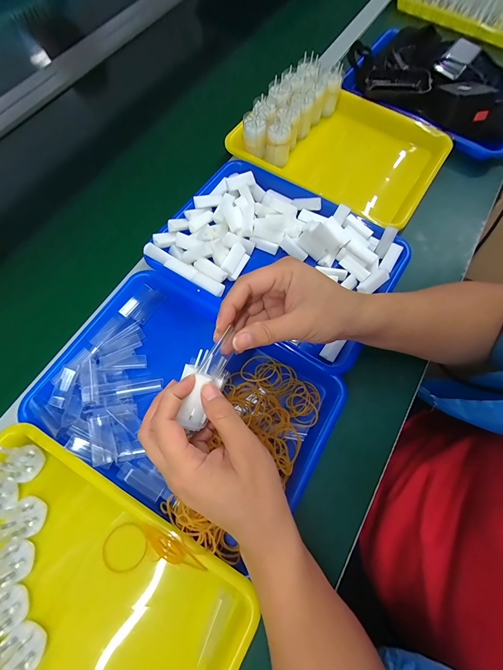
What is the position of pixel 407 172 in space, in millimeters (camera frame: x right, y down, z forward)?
(314, -327, 581)

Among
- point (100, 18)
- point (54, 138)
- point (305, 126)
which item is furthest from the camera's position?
point (54, 138)

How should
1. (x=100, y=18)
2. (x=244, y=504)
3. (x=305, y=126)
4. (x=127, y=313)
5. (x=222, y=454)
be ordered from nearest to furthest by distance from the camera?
(x=244, y=504)
(x=222, y=454)
(x=127, y=313)
(x=305, y=126)
(x=100, y=18)

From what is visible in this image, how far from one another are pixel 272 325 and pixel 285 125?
37.2 centimetres

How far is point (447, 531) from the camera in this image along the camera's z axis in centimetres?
29.5

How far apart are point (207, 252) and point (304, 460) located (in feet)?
0.990

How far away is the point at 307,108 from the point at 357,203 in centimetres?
32.4

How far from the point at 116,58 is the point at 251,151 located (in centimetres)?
109.8

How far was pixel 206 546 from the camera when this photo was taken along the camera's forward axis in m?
0.291

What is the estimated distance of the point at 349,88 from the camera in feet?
1.815

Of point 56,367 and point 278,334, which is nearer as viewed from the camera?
point 278,334

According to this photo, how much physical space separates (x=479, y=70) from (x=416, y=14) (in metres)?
0.243

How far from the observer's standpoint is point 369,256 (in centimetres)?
42.2

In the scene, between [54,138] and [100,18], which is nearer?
[100,18]

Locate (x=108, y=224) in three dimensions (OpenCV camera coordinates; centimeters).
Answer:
(-55.4, -42.8, 112.1)

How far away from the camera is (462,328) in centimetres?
31.6

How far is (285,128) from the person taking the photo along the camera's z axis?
453mm

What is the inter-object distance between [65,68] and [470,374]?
157.6 centimetres

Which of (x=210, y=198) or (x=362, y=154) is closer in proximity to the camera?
(x=210, y=198)

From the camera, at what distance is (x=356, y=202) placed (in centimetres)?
74.2

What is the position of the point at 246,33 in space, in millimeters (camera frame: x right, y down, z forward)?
(-18, -1004, 961)

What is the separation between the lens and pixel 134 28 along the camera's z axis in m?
0.952

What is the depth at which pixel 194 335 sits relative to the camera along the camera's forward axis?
15.40 inches
